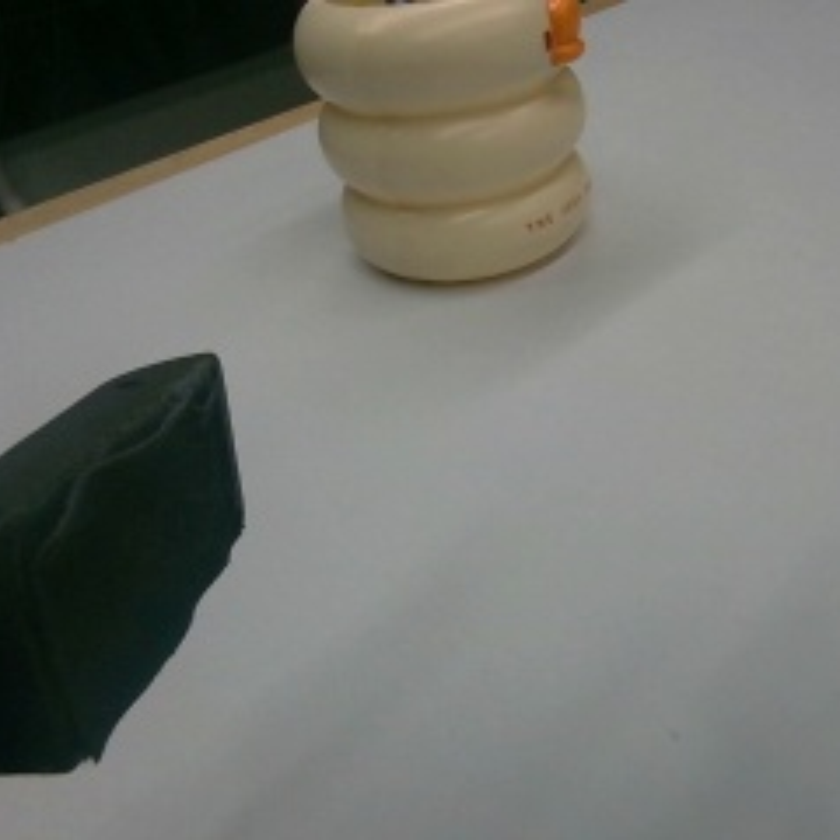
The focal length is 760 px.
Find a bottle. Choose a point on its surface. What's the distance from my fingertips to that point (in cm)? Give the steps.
Where the fingertips would meet: at (603, 434), depth: about 11.2 cm
Bottle: at (446, 82), depth: about 24.6 cm
Ahead = object depth - fingertip depth = 24.6 - 11.2 = 13.4 cm
Right of the fingertips: about -3.9 cm
Down from the fingertips: about -11.2 cm
Total distance = sqrt(ahead^2 + right^2 + down^2) = sqrt(13.4^2 + (-3.9)^2 + (-11.2)^2) = 17.9 cm
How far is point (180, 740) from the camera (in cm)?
16.2
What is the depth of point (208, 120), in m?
1.704
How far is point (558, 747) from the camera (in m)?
0.153
